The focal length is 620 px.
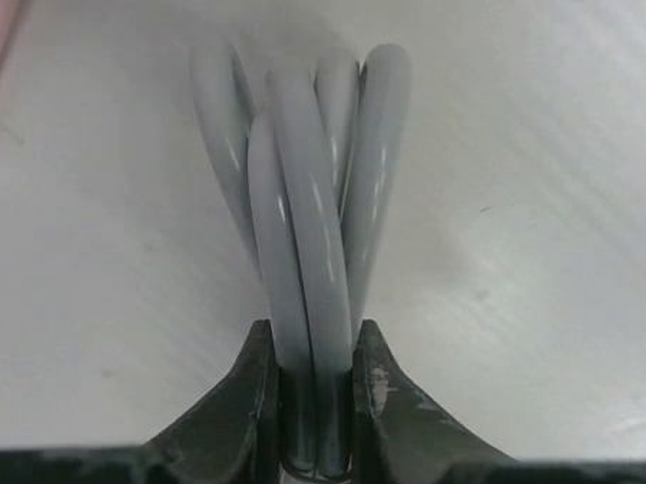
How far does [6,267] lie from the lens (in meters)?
0.166

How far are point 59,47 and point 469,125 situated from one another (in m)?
0.096

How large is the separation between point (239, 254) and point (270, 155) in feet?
0.161

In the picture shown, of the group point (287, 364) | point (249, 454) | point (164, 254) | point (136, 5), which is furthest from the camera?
point (164, 254)

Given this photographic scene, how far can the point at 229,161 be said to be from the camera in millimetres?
126

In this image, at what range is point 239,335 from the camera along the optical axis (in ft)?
0.551

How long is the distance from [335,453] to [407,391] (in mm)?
28

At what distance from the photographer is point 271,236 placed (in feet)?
0.372

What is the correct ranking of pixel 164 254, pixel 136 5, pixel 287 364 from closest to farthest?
pixel 287 364
pixel 136 5
pixel 164 254

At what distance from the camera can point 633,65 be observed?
0.134 metres

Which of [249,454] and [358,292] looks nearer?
[249,454]

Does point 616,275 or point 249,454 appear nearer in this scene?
point 249,454

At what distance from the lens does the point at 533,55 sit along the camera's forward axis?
13.5cm

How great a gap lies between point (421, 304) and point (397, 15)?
70mm

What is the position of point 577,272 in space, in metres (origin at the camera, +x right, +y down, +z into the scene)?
(0.063, 0.008, 0.153)

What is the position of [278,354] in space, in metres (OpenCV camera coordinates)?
(-0.008, 0.021, 0.116)

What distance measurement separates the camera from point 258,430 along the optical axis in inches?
3.27

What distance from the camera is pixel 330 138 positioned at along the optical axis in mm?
124

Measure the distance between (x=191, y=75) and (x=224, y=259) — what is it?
4.8cm

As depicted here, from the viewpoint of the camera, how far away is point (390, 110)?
12.7 cm

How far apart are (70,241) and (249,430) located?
101 mm

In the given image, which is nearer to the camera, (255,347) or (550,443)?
(255,347)

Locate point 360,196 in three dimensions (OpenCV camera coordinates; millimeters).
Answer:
(7, -9, 125)
